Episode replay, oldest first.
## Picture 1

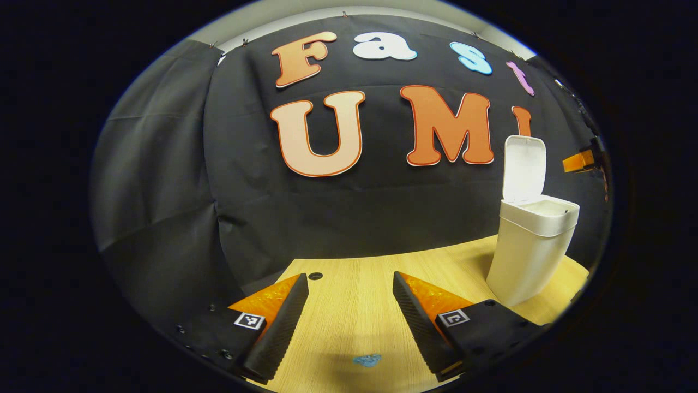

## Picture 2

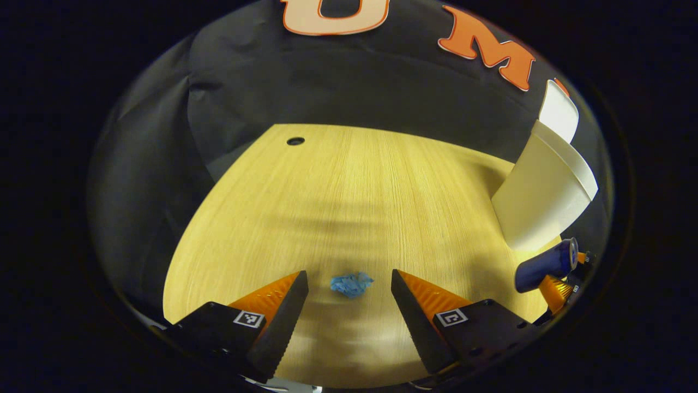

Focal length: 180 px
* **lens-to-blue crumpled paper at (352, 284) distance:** 0.192 m
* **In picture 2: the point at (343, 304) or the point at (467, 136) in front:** the point at (343, 304)
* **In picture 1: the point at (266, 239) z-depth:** 0.635 m
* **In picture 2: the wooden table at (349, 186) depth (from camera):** 0.334 m
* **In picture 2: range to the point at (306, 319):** 0.159 m
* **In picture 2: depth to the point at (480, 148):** 0.523 m
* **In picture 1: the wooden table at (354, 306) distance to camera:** 0.375 m
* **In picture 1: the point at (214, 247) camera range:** 0.473 m
